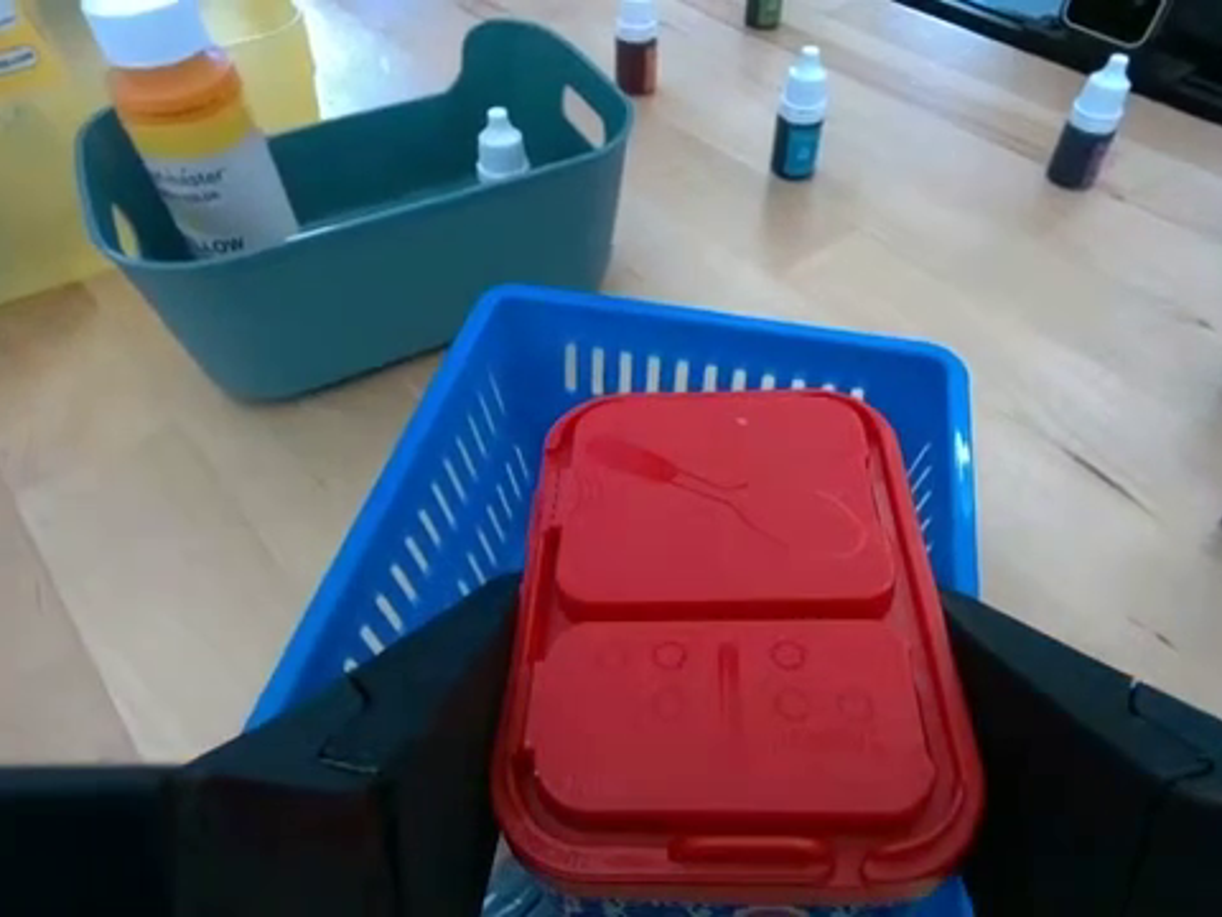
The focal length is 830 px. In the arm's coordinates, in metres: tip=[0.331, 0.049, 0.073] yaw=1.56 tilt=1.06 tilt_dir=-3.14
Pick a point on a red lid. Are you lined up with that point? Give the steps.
Red lid: at (726, 625)
Spot straight below the gripper: (710, 610)
Offset right in the picture ≈ 0.001 m
Offset up in the picture ≈ -0.013 m
Picture right, in the arm's axes = (cos(yaw), sin(yaw)) = (cos(1.56), sin(1.56)) = (0.011, 1.000)
Picture up, in the arm's axes = (-sin(yaw), cos(yaw)) = (-1.000, 0.011)
Move = offset right × picture right + offset up × picture up = 0.001 × (0.011, 1.000) + (-0.013) × (-1.000, 0.011) = (0.013, 0.001) m
New position = tip + move = (0.331, 0.049) + (0.013, 0.001) = (0.344, 0.050) m
Distance to move = √(0.013² + 0.001²) = 0.013 m
Lined up (within 0.02 m)? 0.013 < 0.02, so yes
